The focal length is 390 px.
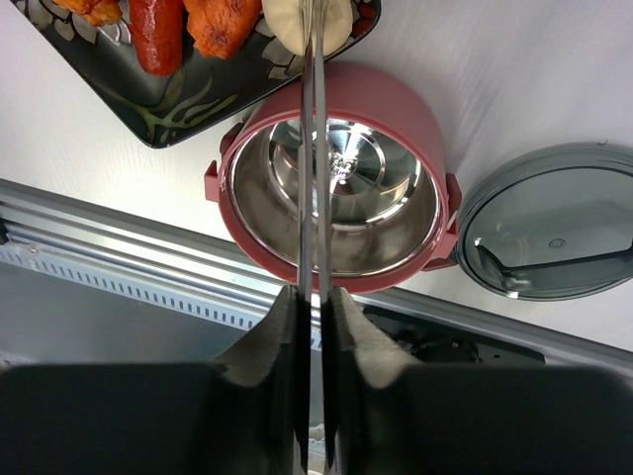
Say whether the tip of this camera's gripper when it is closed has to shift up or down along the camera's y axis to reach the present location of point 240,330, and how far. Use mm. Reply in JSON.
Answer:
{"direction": "down", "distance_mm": 92}

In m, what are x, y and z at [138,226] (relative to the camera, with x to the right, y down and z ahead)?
(-0.184, -0.016, 0.390)

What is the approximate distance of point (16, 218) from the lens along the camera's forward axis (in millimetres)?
416

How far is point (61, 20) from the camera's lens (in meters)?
0.234

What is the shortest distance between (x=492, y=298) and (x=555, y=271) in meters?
0.107

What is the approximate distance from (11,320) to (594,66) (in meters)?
0.789

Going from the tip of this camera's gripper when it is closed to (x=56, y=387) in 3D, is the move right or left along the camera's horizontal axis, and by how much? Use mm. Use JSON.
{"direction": "left", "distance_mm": 21}

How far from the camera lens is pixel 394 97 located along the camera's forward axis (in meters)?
0.220

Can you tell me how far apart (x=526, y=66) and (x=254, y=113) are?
159 mm

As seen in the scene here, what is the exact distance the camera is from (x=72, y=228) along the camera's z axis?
1.342 ft

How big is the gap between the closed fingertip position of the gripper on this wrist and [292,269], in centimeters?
14.5

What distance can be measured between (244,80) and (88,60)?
0.104 metres

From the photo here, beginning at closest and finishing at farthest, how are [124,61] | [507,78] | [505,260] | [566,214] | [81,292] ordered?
[507,78], [124,61], [566,214], [505,260], [81,292]

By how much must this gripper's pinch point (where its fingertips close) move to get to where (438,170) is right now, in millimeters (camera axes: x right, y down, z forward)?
(67, -58, 63)

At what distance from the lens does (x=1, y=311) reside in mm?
592

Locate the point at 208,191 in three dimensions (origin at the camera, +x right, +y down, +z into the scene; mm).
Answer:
(-71, -32, 246)

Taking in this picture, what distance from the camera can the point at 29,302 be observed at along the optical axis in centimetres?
55.0

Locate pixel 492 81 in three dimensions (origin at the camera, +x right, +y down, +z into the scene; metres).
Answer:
(0.102, -0.095, 0.228)

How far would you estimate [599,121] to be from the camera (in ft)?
0.761

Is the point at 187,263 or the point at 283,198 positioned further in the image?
the point at 187,263

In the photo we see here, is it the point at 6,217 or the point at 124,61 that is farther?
the point at 6,217

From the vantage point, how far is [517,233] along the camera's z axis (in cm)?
28.8

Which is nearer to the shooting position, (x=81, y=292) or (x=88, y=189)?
(x=88, y=189)

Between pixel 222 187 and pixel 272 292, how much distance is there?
7.90 inches

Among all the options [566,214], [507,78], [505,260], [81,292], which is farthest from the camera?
[81,292]

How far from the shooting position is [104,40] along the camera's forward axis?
9.52 inches

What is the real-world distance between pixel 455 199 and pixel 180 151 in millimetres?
213
